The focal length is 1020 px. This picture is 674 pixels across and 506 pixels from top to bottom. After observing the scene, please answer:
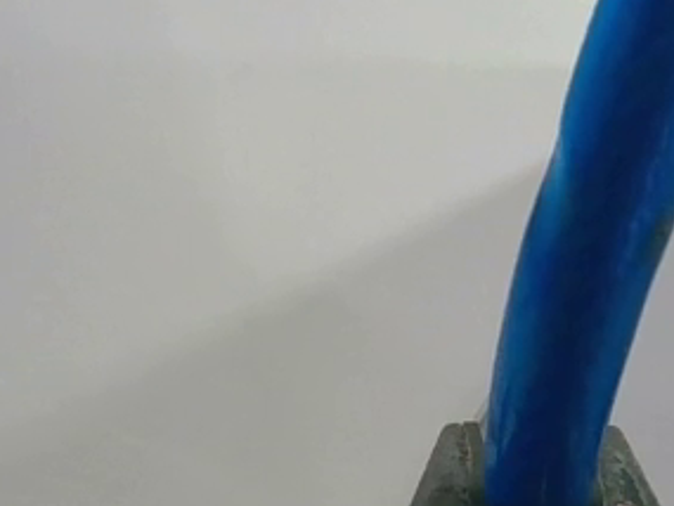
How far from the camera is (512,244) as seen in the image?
1089mm

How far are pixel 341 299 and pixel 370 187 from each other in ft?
0.35

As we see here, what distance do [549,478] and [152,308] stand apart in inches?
30.23

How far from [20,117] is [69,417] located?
0.784ft

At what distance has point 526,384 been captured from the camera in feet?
0.35

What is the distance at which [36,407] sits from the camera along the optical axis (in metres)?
0.83

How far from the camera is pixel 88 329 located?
2.724ft

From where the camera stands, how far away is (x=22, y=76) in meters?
0.74

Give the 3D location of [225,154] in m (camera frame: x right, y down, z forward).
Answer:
(-0.083, -0.076, 0.850)

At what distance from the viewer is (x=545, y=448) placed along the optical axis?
10.7 cm

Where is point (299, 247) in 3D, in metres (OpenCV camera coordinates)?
(-0.029, -0.004, 0.923)

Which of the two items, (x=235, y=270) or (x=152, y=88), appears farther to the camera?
(x=235, y=270)

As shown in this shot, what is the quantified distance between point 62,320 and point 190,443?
17.4 cm

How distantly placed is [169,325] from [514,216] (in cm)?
39.5

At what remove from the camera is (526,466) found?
0.11 m

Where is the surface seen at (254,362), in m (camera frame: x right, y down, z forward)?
(-0.069, 0.099, 0.937)

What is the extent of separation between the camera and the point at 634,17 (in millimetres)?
88

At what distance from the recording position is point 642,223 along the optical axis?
3.73 inches

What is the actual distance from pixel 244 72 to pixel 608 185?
759 mm
